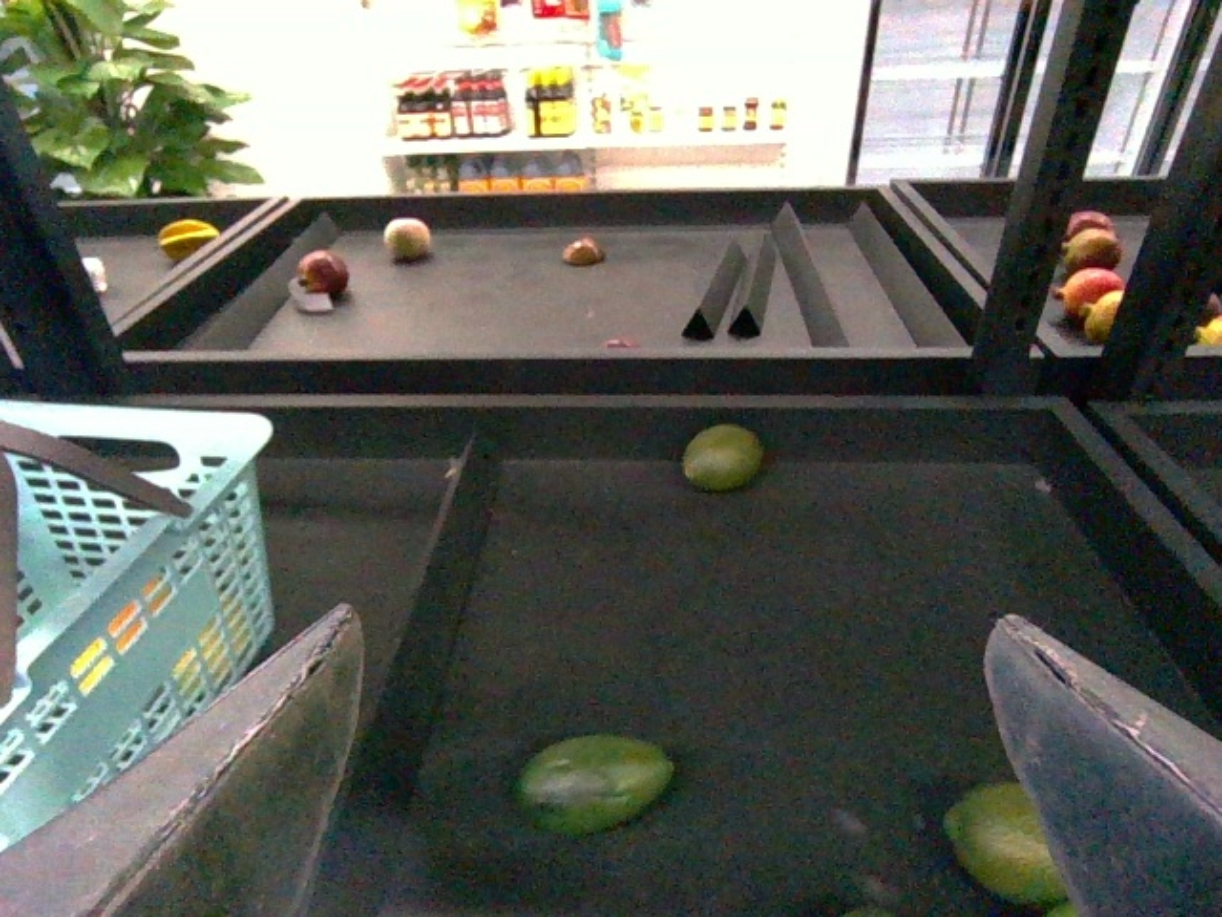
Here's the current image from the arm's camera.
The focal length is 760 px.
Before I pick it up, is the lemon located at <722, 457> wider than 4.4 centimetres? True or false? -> true
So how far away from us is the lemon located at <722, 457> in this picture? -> 78.5 centimetres
